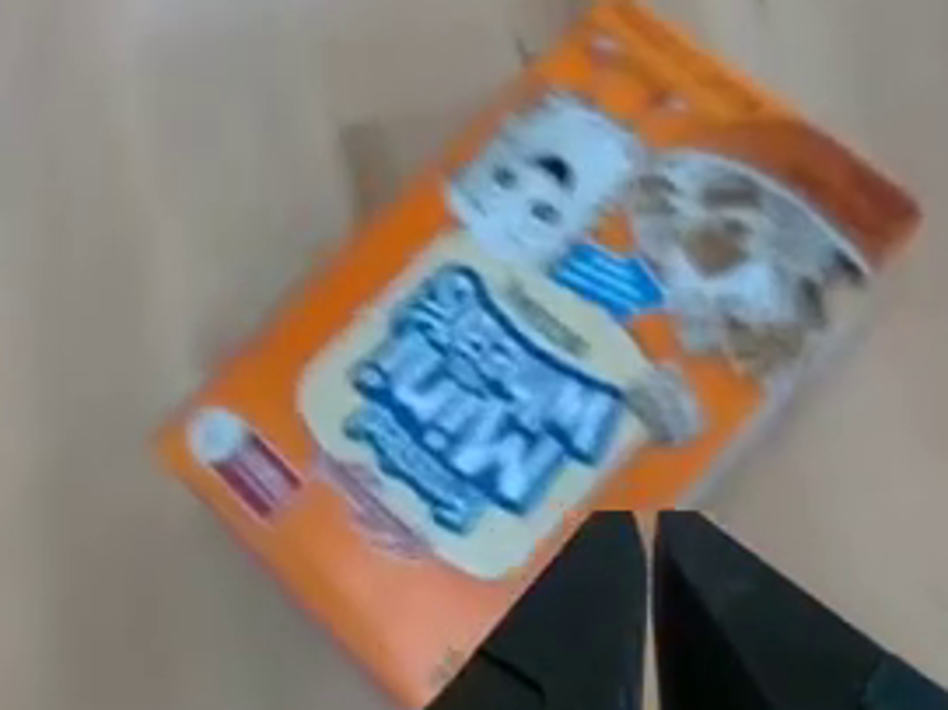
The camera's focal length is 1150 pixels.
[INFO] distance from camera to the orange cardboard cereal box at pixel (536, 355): 7in
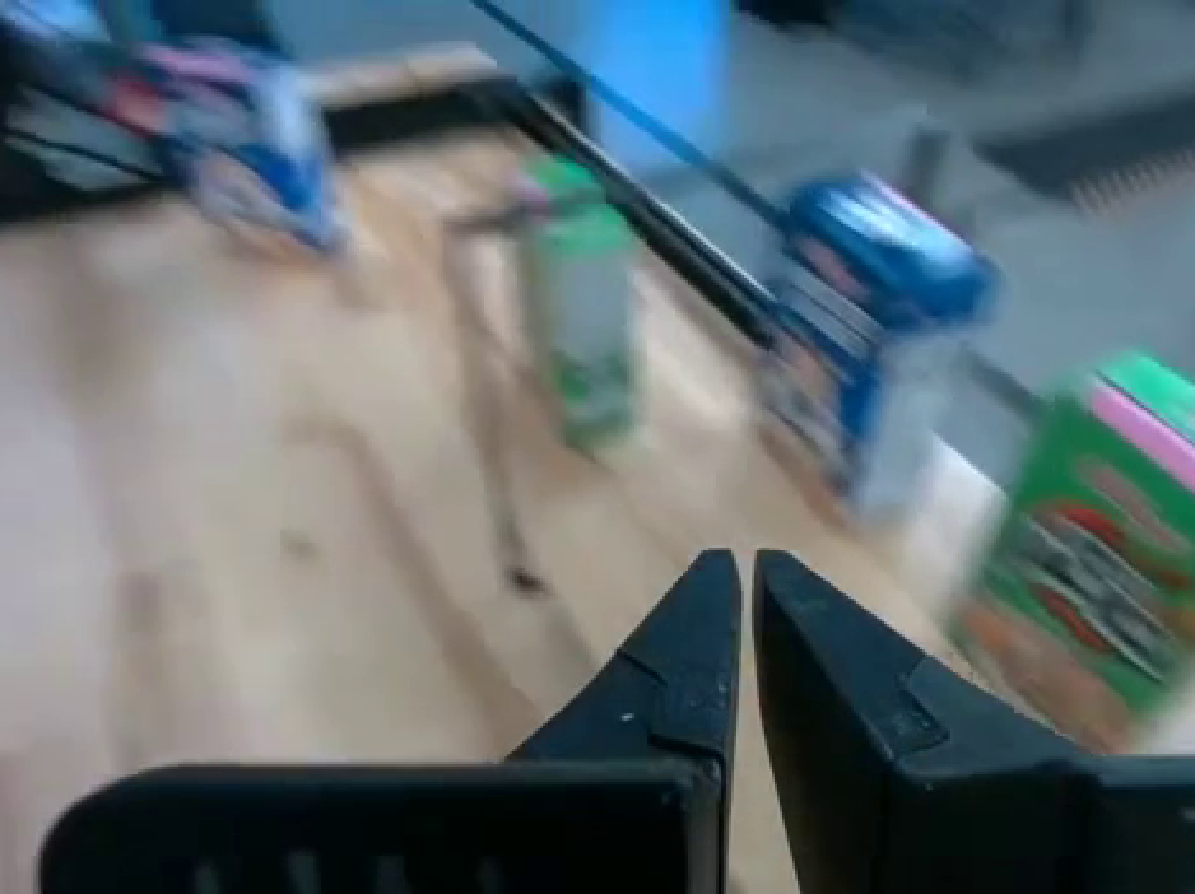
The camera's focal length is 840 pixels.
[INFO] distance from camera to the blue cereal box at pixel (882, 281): 11in
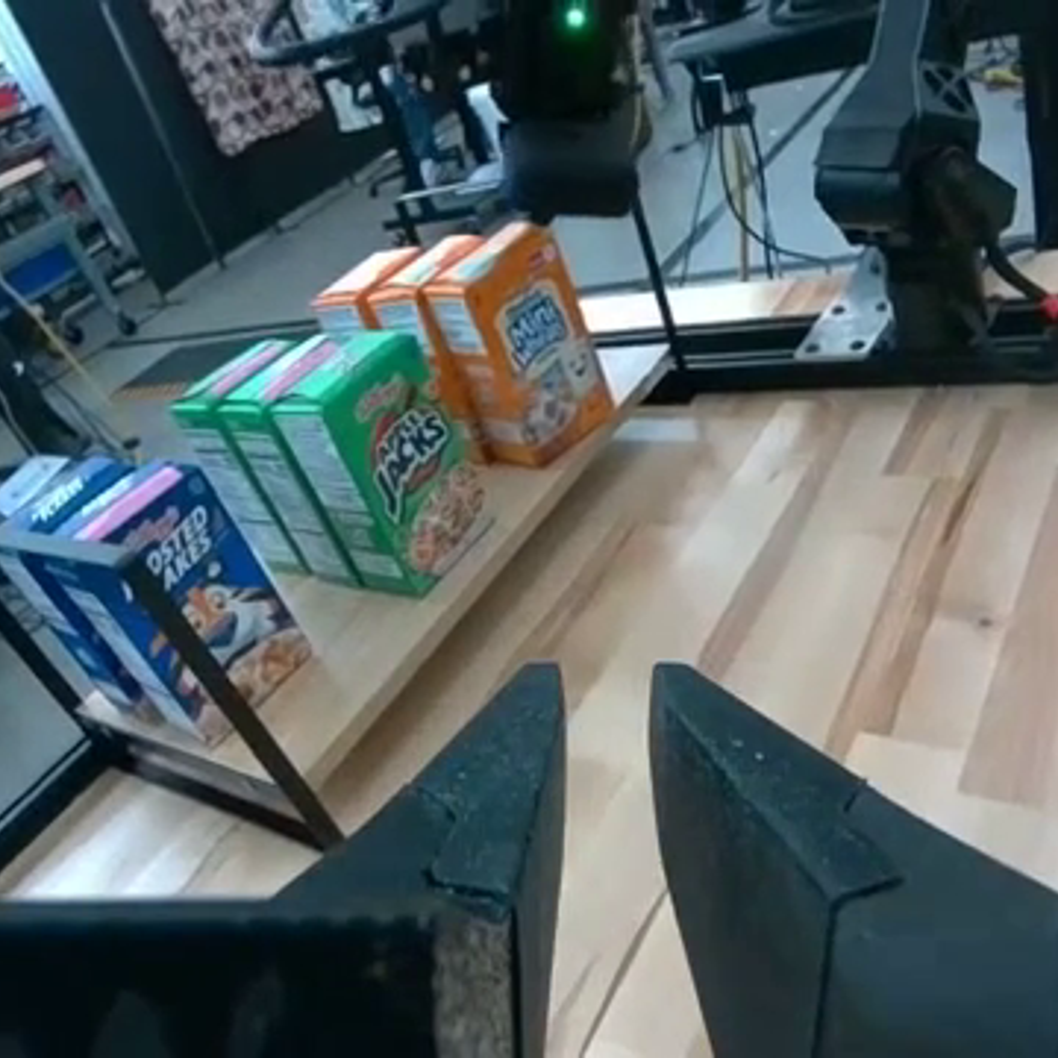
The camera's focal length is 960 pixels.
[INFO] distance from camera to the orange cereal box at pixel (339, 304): 23in
